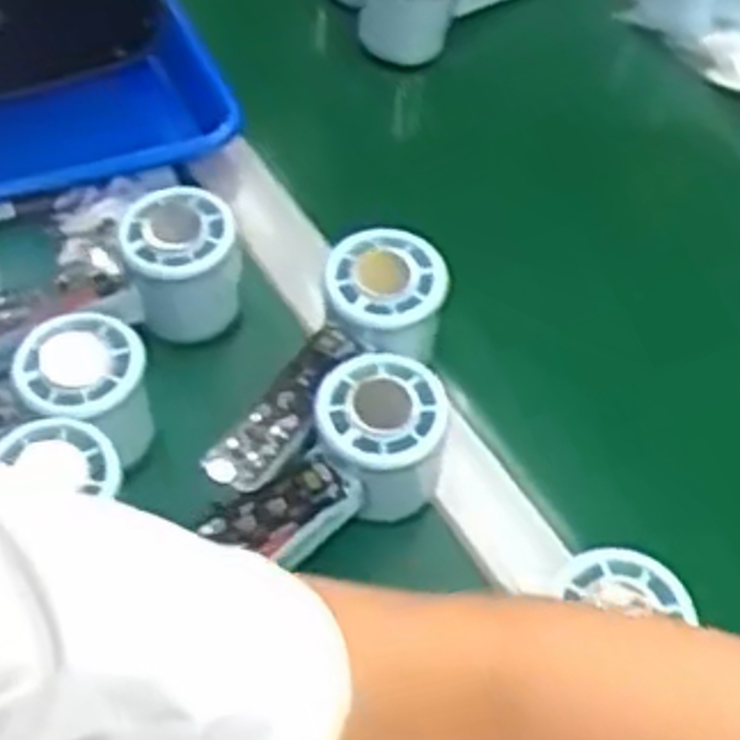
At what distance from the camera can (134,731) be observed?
299mm

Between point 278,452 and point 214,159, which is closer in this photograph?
point 278,452

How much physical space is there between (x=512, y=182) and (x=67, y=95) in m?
0.345

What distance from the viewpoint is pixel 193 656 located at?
0.316 m

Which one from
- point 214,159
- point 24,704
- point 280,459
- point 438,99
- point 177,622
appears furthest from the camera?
point 438,99

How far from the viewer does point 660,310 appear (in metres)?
0.982

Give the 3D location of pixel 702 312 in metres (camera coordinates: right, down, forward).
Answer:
(0.237, -0.041, 0.967)

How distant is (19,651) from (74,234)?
0.459 metres

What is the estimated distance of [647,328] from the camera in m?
0.983

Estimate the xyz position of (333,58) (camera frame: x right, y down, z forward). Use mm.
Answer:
(-25, -216, 919)

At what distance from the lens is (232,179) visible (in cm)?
74.9

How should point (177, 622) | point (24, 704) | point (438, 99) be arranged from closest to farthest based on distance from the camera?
point (24, 704)
point (177, 622)
point (438, 99)

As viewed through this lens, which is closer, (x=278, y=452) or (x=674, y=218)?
(x=278, y=452)

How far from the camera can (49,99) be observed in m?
0.748

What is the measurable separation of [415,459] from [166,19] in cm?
33.6

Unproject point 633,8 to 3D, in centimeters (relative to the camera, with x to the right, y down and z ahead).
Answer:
(17.7, -24.3, 89.5)

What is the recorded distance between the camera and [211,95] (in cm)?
75.4

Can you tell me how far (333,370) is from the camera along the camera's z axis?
0.604 meters

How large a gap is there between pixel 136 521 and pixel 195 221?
0.318 m

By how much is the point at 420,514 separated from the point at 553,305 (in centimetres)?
39.8

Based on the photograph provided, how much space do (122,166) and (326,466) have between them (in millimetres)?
243

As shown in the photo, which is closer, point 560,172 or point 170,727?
point 170,727

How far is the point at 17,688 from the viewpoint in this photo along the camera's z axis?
282 mm
